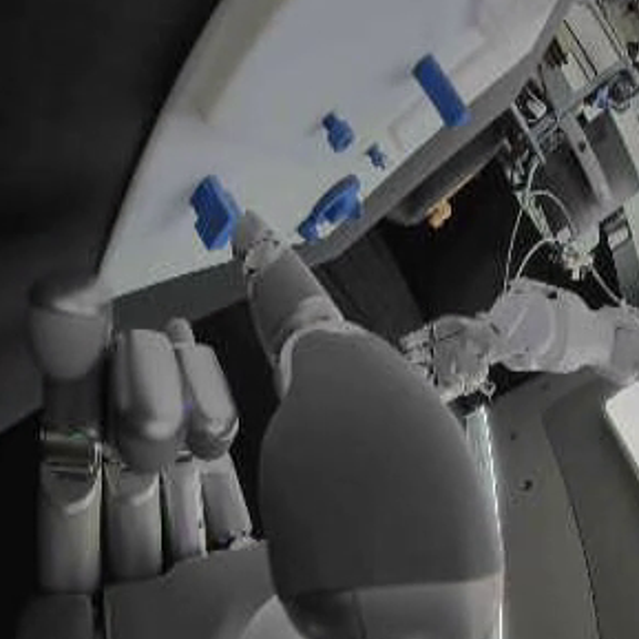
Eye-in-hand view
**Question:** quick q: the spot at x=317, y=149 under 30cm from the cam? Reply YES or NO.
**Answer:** YES

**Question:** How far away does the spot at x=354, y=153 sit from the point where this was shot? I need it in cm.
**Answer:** 24.2cm.

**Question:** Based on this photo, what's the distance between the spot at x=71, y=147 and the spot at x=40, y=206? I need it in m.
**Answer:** Somewhere around 0.024m.

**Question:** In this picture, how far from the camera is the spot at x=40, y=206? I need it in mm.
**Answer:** Roughly 77mm.

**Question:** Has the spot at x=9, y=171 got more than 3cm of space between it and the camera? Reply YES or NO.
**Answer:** YES

